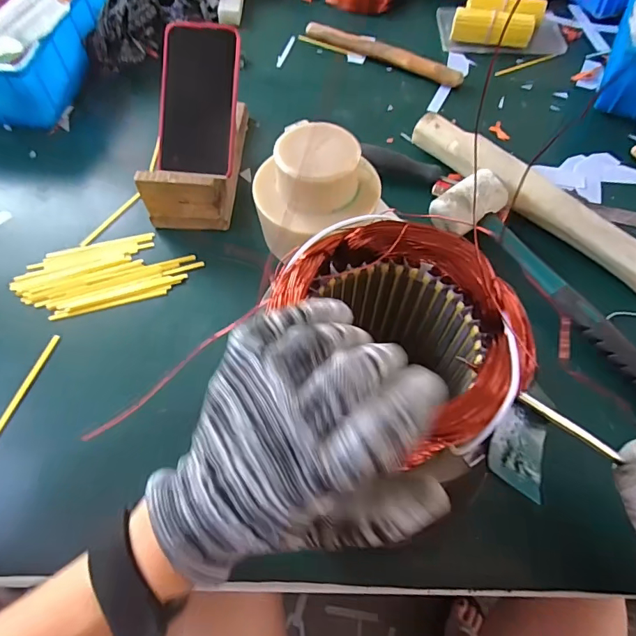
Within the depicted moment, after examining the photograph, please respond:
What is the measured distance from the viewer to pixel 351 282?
29.2cm

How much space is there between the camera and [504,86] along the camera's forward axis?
0.62m

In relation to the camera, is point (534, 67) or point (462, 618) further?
point (462, 618)

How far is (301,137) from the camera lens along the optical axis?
37.7 centimetres

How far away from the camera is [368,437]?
16.5 cm

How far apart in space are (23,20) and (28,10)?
14 millimetres

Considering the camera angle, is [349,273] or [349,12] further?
[349,12]

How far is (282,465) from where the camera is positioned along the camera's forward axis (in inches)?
6.95

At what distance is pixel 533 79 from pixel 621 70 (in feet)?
0.36

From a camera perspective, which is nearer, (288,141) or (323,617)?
(288,141)

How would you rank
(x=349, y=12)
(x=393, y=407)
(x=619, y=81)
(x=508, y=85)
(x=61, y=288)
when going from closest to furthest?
(x=393, y=407) < (x=61, y=288) < (x=619, y=81) < (x=508, y=85) < (x=349, y=12)

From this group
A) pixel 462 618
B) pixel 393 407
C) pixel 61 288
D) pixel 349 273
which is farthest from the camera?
pixel 462 618

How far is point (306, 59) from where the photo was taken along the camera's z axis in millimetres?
656

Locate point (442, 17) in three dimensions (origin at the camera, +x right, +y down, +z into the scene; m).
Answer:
(0.192, -0.464, 0.699)

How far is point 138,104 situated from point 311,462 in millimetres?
626

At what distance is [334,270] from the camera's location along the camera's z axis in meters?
0.28

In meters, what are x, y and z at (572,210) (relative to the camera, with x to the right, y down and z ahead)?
(0.258, -0.109, 0.460)

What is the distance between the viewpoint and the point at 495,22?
0.64 m

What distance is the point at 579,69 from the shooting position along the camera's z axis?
0.63 m

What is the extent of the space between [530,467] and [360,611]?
0.85 meters

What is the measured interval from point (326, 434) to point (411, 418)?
3.3cm

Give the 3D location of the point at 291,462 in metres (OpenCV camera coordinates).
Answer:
(-0.010, 0.055, 0.174)

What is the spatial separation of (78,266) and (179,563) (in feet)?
1.15
